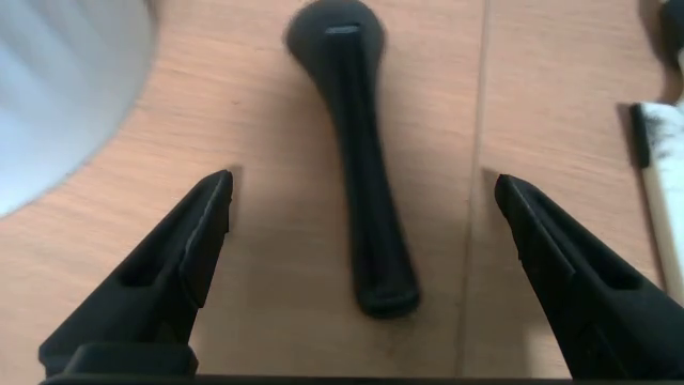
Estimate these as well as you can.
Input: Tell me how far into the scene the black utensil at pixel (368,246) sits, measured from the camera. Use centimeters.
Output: 13.2 centimeters
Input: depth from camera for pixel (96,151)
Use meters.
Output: 0.159 meters
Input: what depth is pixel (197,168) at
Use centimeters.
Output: 15.6 centimeters
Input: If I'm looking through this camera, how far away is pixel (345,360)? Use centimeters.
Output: 12.9 centimeters
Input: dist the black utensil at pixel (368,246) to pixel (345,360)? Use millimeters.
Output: 43 millimeters
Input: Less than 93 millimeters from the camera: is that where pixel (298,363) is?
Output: no
